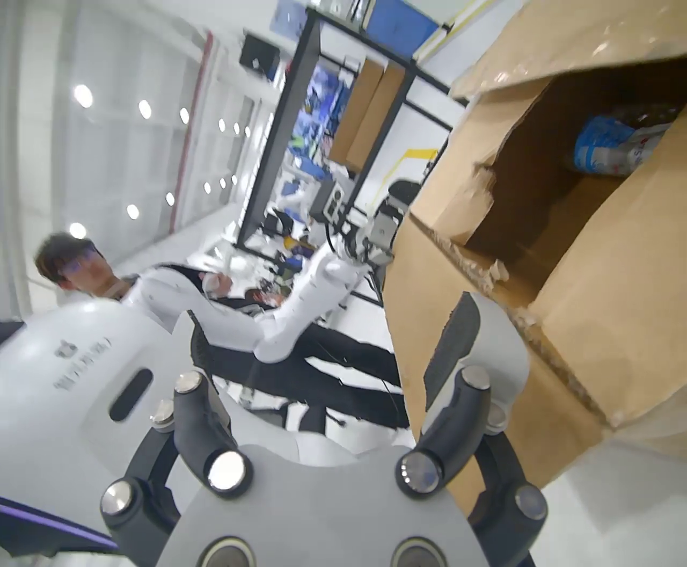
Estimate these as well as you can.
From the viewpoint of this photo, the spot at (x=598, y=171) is 23.6 cm away.
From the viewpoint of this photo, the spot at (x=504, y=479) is 6.9 cm away.
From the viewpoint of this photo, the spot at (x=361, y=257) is 47.8 cm away.
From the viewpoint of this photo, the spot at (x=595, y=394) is 9.9 cm away.
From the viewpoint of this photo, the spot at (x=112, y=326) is 30.7 cm away.
